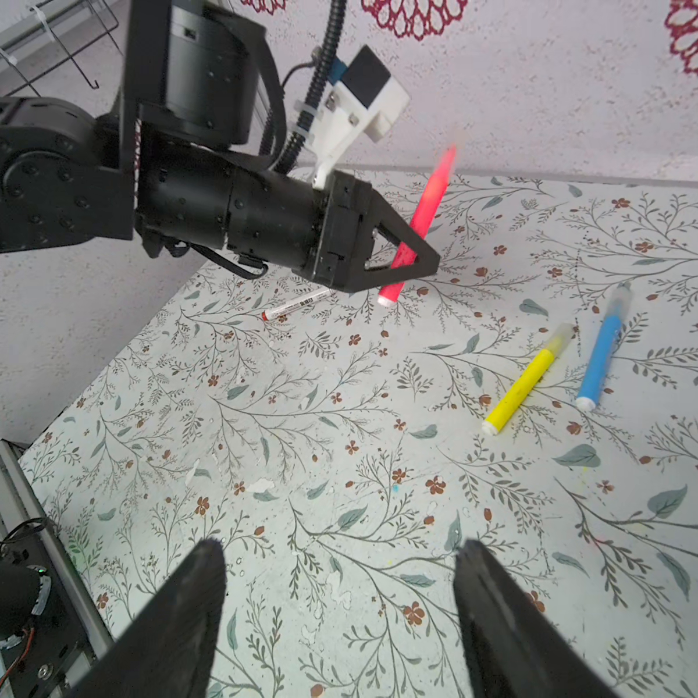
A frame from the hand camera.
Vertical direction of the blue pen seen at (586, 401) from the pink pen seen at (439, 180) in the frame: down
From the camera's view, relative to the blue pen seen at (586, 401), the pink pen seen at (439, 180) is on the left.
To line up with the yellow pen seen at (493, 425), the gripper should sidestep right.
